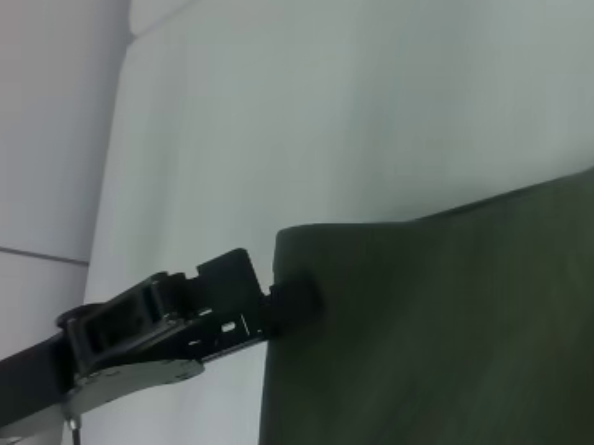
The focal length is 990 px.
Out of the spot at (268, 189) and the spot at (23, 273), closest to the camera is the spot at (268, 189).
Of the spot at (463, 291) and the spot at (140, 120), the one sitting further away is the spot at (140, 120).
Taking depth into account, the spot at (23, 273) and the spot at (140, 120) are 0.17 m apart.
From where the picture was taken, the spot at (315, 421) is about 0.45 m away.
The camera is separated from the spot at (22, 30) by 0.89 m.
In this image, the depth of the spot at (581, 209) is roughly 0.38 m.
